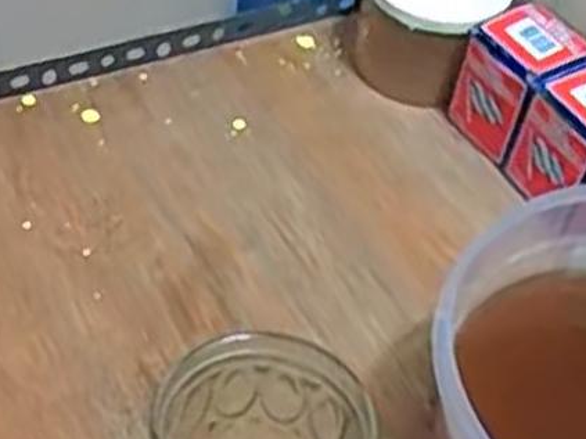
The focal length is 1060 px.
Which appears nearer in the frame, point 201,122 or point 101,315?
point 101,315

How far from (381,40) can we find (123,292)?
24.1 cm

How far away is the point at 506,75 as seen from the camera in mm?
609

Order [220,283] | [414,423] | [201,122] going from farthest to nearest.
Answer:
[201,122] → [220,283] → [414,423]

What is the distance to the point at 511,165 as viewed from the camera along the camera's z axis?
2.012 ft

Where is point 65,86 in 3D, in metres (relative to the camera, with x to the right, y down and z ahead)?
(-0.141, -0.083, 0.649)

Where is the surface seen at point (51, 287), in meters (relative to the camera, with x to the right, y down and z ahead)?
(-0.126, 0.036, 0.548)

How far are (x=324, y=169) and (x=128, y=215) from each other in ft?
0.400

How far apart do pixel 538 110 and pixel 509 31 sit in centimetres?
5.3

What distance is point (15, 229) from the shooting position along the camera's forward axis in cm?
57.1

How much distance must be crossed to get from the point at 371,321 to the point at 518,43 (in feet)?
0.592

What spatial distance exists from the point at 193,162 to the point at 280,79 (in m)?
0.101

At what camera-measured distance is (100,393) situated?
0.507 metres

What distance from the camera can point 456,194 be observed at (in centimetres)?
63.5

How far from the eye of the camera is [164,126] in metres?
0.632

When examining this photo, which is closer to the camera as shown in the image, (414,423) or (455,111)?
(414,423)

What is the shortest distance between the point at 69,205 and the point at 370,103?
212mm

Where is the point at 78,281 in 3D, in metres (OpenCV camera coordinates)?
(-0.113, 0.033, 0.551)

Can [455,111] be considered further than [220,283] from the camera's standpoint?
Yes

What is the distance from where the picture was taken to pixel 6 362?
513 mm

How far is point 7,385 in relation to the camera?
504mm

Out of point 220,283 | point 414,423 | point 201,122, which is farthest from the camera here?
point 201,122

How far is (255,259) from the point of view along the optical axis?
57.8cm
